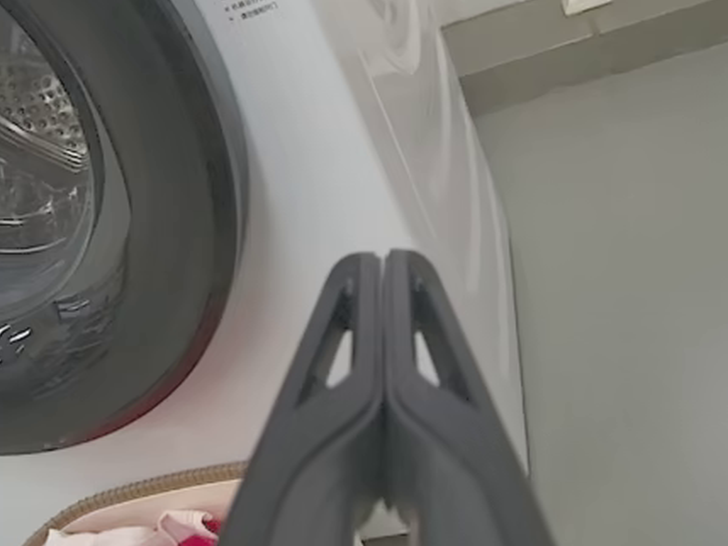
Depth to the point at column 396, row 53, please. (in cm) 62.2 cm, roughly.
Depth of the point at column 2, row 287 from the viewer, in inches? Roughly 24.6 in from the viewpoint.
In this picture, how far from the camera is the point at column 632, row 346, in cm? Roughly 80.2 cm.
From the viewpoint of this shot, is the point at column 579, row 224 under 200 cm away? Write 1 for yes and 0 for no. 1
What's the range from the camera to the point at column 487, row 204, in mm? It's 902 mm away.
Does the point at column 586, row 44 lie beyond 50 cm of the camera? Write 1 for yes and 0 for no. 1
